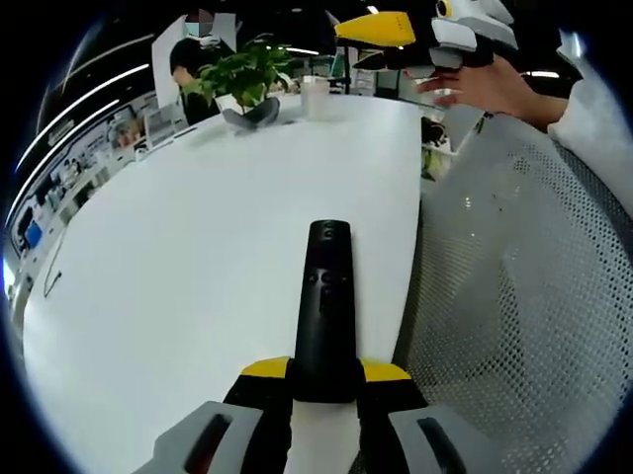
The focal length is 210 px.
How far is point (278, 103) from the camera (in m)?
0.49
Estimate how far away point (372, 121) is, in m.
0.52
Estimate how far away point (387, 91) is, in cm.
436.6
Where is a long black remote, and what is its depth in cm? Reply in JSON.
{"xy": [323, 369], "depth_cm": 9.7}
